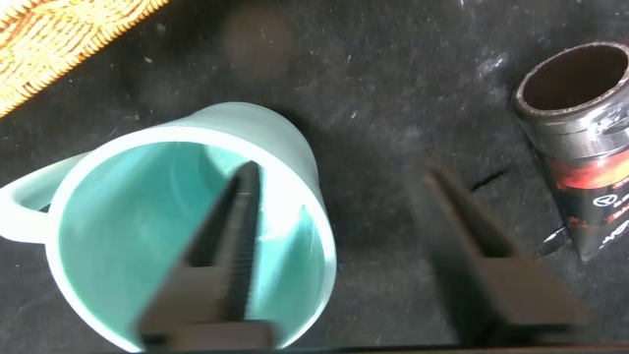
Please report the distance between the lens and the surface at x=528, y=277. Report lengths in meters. About 0.070 metres from the camera.
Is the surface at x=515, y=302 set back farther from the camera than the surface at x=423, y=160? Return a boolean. False
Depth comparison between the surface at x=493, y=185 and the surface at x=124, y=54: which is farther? The surface at x=493, y=185 is the more distant one.
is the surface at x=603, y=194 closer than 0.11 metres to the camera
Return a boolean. False
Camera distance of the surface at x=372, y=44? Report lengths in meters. 0.158 metres, roughly.
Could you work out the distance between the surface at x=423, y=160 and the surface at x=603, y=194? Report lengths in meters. About 0.085 metres.
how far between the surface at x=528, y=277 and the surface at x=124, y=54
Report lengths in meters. Somewhere around 0.186 metres.
